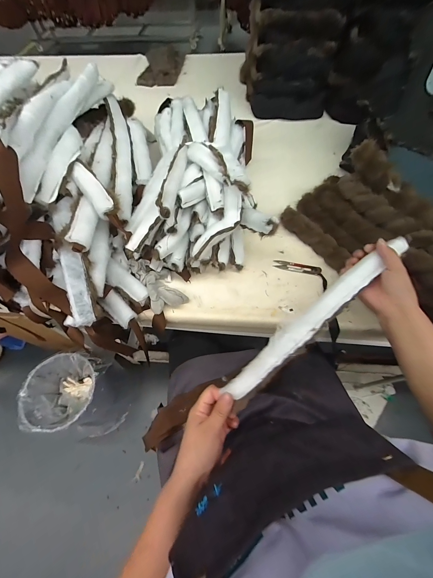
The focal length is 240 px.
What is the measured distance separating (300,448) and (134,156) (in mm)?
629

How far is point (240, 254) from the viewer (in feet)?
1.711

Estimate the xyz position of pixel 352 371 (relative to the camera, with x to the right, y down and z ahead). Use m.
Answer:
(0.603, 0.367, 1.067)

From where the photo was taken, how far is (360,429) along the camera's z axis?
0.288 metres

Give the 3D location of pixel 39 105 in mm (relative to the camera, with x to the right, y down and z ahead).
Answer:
(-299, -310, 405)

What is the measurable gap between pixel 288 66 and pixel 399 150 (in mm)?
435

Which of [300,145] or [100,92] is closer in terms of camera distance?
[100,92]

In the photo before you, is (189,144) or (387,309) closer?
(387,309)

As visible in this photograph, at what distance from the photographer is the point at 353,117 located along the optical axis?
2.316 ft

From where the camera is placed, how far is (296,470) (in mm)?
262

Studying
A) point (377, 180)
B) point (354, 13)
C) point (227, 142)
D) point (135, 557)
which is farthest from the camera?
point (354, 13)

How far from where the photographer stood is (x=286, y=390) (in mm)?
529

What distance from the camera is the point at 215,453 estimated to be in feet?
1.022

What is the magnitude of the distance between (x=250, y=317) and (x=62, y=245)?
35.2cm

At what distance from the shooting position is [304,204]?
595 millimetres

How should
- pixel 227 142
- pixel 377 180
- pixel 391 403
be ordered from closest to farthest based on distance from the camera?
pixel 377 180
pixel 227 142
pixel 391 403

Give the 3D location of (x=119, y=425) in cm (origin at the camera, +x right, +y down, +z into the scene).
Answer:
(-43.0, 60.9, 107.0)

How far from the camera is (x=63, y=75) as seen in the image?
20.36 inches

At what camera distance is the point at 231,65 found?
0.957 metres

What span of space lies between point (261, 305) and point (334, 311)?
0.452 ft

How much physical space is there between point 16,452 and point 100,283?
1.432 m

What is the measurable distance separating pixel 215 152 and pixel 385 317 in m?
0.429
